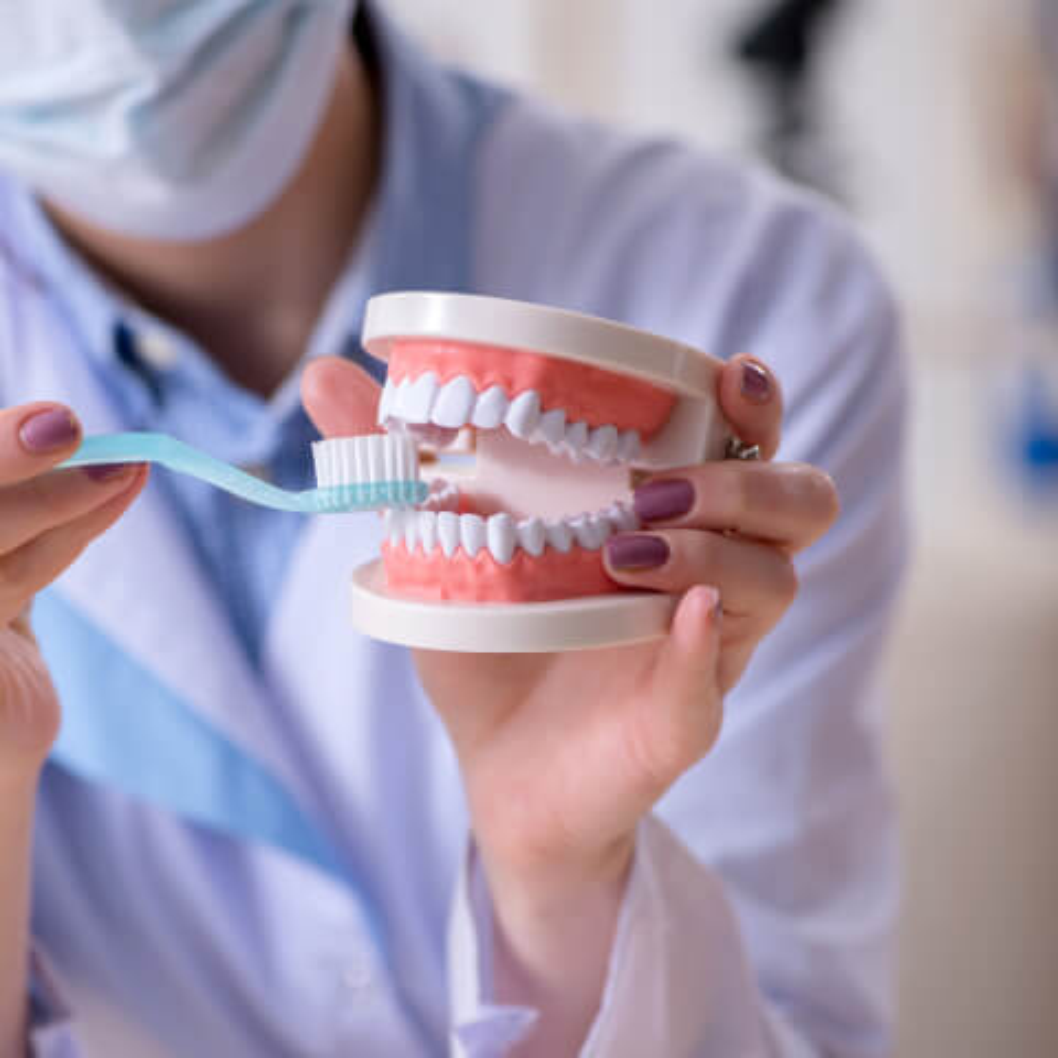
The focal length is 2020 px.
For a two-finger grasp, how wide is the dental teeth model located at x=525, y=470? Roughly 3.1 inches.
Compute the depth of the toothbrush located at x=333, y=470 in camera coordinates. Close to 18.2 inches.
